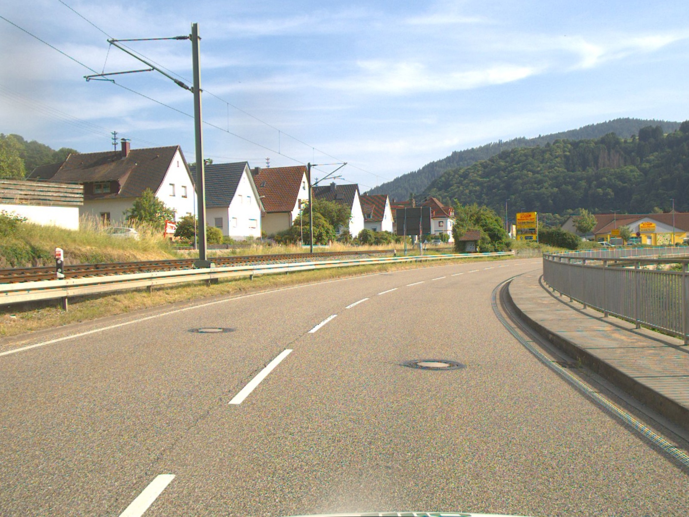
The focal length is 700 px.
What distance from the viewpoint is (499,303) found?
68.8 feet

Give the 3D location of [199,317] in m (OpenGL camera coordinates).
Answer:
(-3.09, -1.21, -15.02)

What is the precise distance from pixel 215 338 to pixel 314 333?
188 cm

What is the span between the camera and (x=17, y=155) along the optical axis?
229ft

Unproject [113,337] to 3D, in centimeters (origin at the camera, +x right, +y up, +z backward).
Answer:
(-374, -122, -1148)

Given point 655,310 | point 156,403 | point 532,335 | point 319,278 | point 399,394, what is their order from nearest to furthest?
point 156,403, point 399,394, point 655,310, point 532,335, point 319,278

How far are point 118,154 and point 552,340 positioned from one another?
223 feet

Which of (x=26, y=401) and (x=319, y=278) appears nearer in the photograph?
(x=26, y=401)

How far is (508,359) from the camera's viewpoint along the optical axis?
997cm

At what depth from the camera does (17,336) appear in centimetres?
1095

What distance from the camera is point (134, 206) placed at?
2696 inches

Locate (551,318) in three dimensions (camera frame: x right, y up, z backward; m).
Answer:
(4.35, -1.19, -14.40)

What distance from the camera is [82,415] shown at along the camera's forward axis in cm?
621

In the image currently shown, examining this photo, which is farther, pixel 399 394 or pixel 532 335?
pixel 532 335

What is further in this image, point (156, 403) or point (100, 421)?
point (156, 403)

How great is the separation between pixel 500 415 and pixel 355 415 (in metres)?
1.36

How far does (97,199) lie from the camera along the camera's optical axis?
228ft

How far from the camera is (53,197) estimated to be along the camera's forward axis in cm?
3734

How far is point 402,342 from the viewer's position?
38.5 feet

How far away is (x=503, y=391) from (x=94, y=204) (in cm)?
6795

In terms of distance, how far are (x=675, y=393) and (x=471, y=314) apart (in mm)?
10433

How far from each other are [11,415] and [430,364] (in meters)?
5.18

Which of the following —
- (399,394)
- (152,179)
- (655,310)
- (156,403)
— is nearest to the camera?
(156,403)
